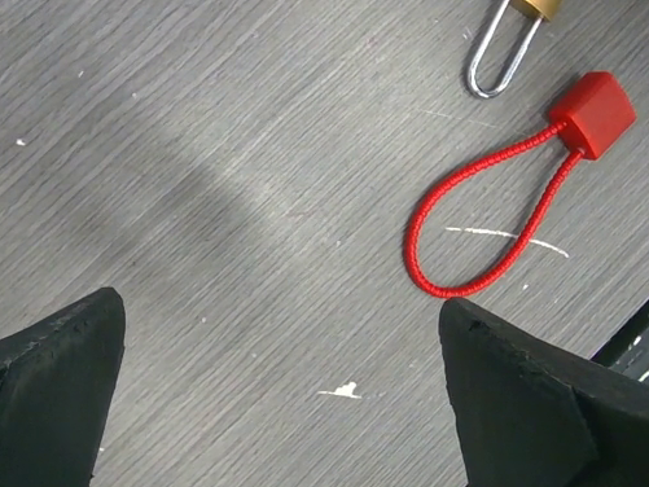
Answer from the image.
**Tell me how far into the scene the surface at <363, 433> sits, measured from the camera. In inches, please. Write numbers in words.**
Twelve inches.

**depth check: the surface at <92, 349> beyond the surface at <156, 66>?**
No.

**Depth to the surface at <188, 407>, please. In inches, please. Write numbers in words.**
Ten inches.

